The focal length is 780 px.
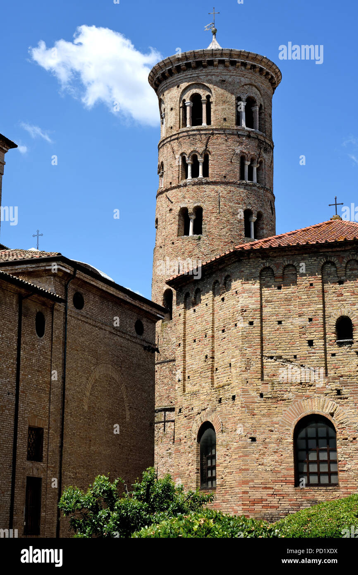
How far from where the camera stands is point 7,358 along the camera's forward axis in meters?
22.2

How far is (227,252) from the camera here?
2245 cm

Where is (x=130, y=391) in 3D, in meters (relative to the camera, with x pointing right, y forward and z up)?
(-1.83, 28.97, -3.86)

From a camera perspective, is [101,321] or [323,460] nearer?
[323,460]

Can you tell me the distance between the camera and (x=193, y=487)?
22.5m

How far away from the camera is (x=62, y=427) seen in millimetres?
24234

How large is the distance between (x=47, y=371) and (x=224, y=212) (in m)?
18.2

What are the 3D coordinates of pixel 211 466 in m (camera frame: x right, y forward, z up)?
(0.92, 22.23, -5.12)

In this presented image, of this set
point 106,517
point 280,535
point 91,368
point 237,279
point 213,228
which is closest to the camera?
point 280,535

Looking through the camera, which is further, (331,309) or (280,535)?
(331,309)

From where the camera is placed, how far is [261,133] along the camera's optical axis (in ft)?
138

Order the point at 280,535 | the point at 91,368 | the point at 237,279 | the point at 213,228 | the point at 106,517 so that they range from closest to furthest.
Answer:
the point at 280,535 → the point at 106,517 → the point at 237,279 → the point at 91,368 → the point at 213,228

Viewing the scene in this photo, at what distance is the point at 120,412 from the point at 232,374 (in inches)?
297

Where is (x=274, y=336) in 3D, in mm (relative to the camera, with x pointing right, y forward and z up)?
(2639, 21500, -1357)

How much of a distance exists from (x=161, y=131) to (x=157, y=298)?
33.5ft

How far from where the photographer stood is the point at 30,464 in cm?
2256

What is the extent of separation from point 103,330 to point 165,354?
1037 cm

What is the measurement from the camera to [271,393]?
21.0 metres

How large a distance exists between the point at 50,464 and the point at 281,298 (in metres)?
8.54

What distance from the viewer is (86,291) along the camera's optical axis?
26.8 meters

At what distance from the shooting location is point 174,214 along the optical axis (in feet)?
132

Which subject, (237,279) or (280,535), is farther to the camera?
(237,279)

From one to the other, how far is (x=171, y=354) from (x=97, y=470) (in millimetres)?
12218
